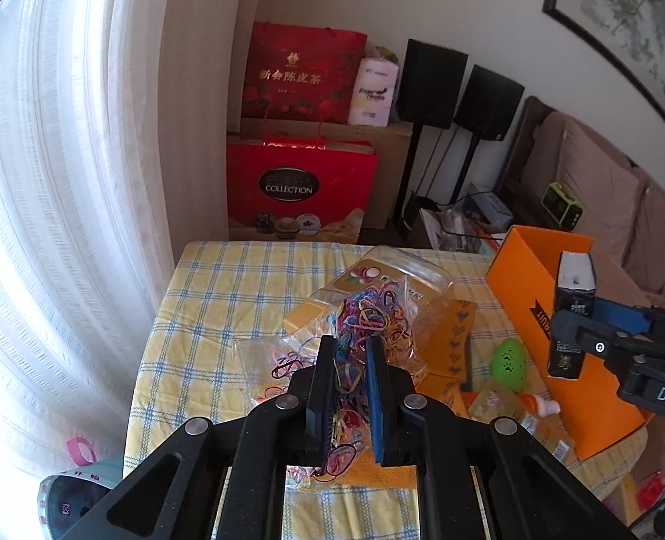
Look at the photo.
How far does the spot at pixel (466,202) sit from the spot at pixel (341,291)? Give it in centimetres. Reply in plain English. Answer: The vector from the spot at pixel (341,291) to the spot at pixel (466,202) has a length of 102.0 cm.
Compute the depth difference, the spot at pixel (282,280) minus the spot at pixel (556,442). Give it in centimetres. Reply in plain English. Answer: The distance from the camera to the spot at pixel (282,280) exceeds that to the spot at pixel (556,442) by 15.5 cm.
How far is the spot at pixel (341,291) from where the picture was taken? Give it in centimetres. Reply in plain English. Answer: The range from the camera to the spot at pixel (341,291) is 24.0 cm.
